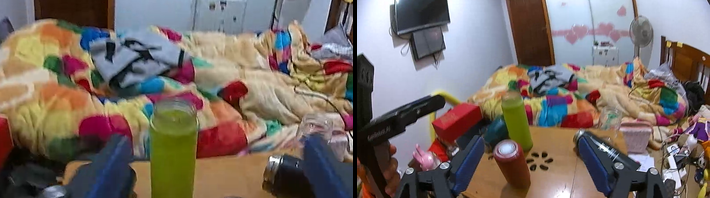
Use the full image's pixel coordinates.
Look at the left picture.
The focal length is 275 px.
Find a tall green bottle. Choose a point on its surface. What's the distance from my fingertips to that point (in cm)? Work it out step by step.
Where the fingertips would meet: pixel (216, 136), depth ≈ 13.1 cm
Tall green bottle: pixel (173, 156), depth ≈ 32.6 cm
Ahead = object depth - fingertip depth = 32.6 - 13.1 = 19.5 cm
Right of the fingertips ≈ -5.5 cm
Down from the fingertips ≈ 7.9 cm
Total distance = √(ahead² + right² + down²) = √(19.5² + (-5.5)² + 7.9²) = 21.7 cm
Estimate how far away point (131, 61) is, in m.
0.88
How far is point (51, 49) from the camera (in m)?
0.95
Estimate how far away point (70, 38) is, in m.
1.05
